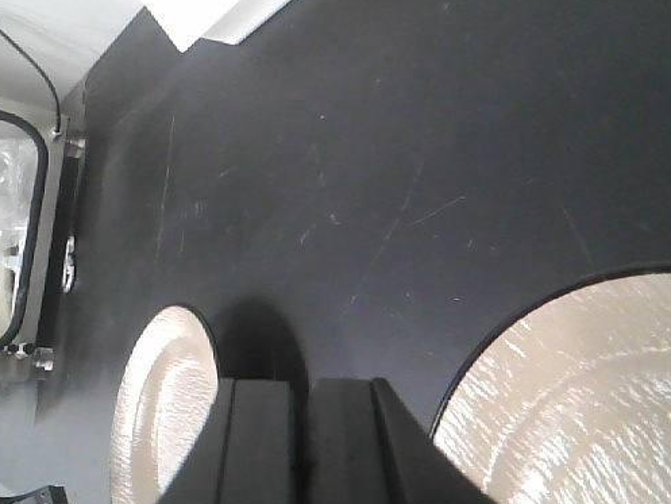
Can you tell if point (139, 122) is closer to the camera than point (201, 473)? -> No
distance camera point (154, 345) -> Estimated at 24.1 inches.
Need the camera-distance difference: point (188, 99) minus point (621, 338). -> My estimate is 20.6 inches.
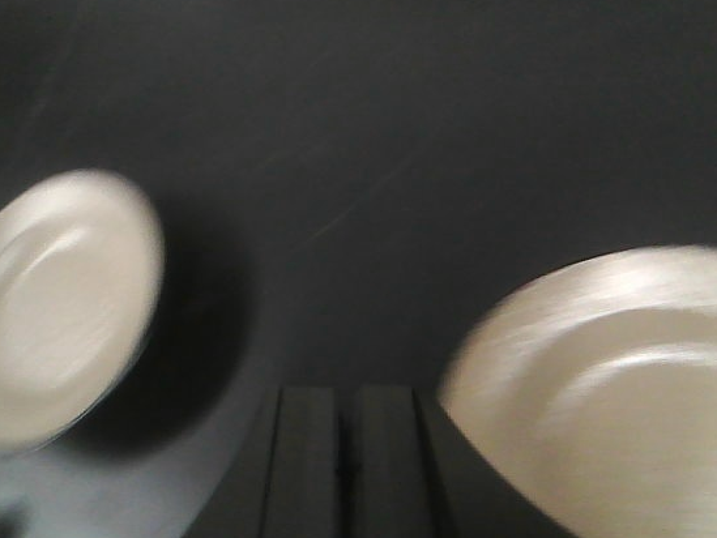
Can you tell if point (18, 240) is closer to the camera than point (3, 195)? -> Yes
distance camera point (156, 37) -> Estimated at 25.0 inches.
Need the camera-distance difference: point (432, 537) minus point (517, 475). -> My estimate is -9.2 inches.
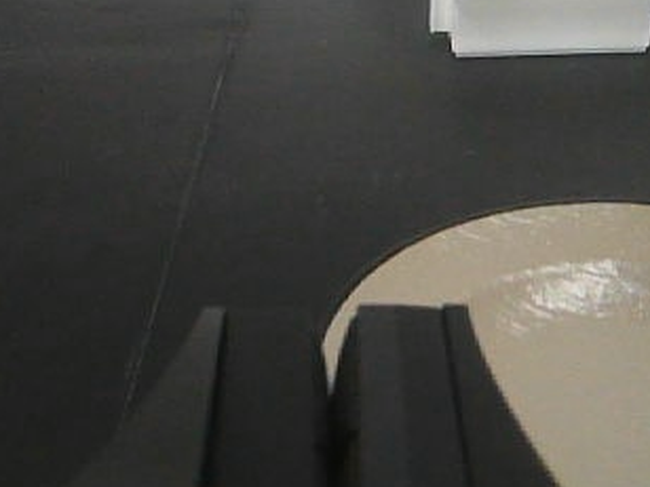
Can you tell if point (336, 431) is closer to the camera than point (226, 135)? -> Yes
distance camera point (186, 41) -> Estimated at 28.8 inches.
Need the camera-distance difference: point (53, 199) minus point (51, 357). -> My estimate is 4.4 inches.
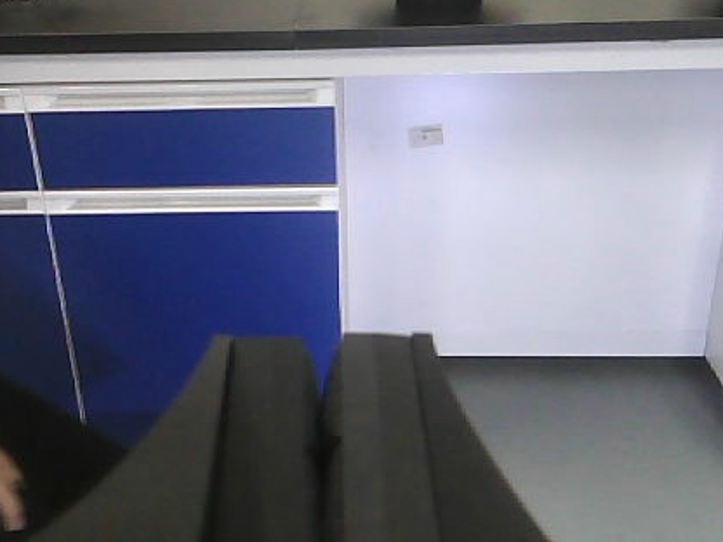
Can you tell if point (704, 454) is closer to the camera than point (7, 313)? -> No
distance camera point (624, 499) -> Estimated at 54.6 inches.
